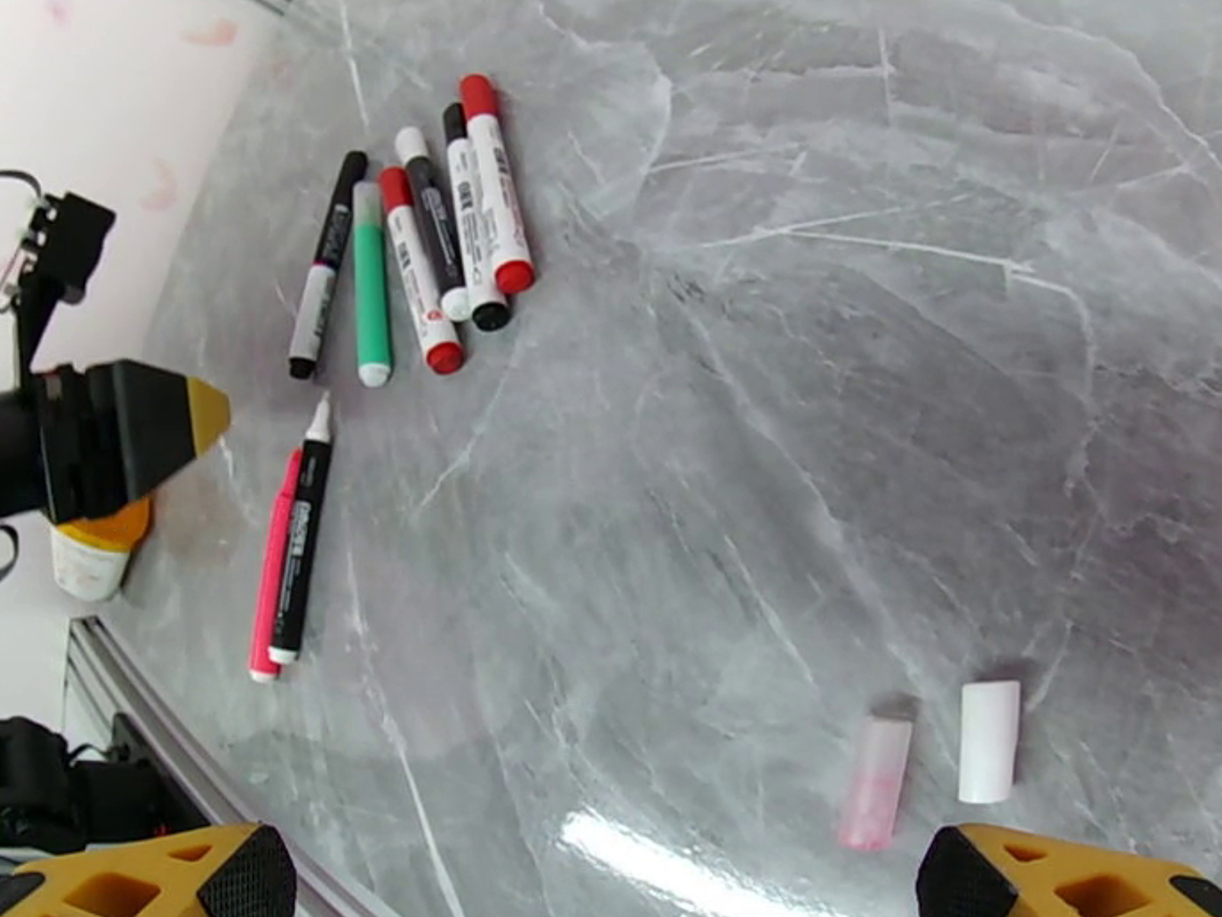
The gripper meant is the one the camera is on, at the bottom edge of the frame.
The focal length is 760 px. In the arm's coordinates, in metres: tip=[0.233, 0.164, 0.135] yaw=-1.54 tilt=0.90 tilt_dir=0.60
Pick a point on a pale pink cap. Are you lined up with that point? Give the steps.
Pale pink cap: pixel (881, 759)
Where the gripper would land if lowered straight down: (861, 777)
Gap right in the image ≈ 0.006 m
Gap up in the image ≈ 0.005 m
Image right, in the arm's axes = (cos(yaw), sin(yaw)) = (cos(-1.54), sin(-1.54)) = (0.031, -1.000)
Image up, in the arm's axes = (-sin(yaw), cos(yaw)) = (1.000, 0.031)
Move = gap right × image right + gap up × image up = 0.006 × (0.031, -1.000) + 0.005 × (1.000, 0.031) = (0.005, -0.006) m
Goal = tip + move = (0.233, 0.164) + (0.005, -0.006) = (0.238, 0.158) m
Distance to move = √(0.005² + (-0.006)²) = 0.008 m
Lined up (within 0.02 m)? 0.008 < 0.02, so yes
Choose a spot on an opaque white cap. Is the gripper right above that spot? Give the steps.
Opaque white cap: pixel (990, 702)
Where the gripper would land if lowered straight down: (861, 777)
Gap right in the image ≈ 0.037 m
Gap up in the image ≈ 0.018 m
Image right, in the arm's axes = (cos(yaw), sin(yaw)) = (cos(-1.54), sin(-1.54)) = (0.031, -1.000)
Image up, in the arm's axes = (-sin(yaw), cos(yaw)) = (1.000, 0.031)
Move = gap right × image right + gap up × image up = 0.037 × (0.031, -1.000) + 0.018 × (1.000, 0.031) = (0.019, -0.036) m
Goal = tip + move = (0.233, 0.164) + (0.019, -0.036) = (0.252, 0.128) m
Distance to move = √(0.019² + (-0.036)²) = 0.041 m
Lined up (within 0.02 m)? 0.041 ≥ 0.02, so no
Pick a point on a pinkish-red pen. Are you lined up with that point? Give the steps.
Pinkish-red pen: pixel (274, 553)
Where the gripper would land if lowered straight down: (861, 777)
Gap right in the image ≈ -0.285 m
Gap up in the image ≈ 0.092 m
Image right, in the arm's axes = (cos(yaw), sin(yaw)) = (cos(-1.54), sin(-1.54)) = (0.031, -1.000)
Image up, in the arm's axes = (-sin(yaw), cos(yaw)) = (1.000, 0.031)
Move = gap right × image right + gap up × image up = -0.285 × (0.031, -1.000) + 0.092 × (1.000, 0.031) = (0.083, 0.288) m
Goal = tip + move = (0.233, 0.164) + (0.083, 0.288) = (0.316, 0.452) m
Distance to move = √(0.083² + 0.288²) = 0.300 m
Lined up (within 0.02 m)? 0.300 ≥ 0.02, so no
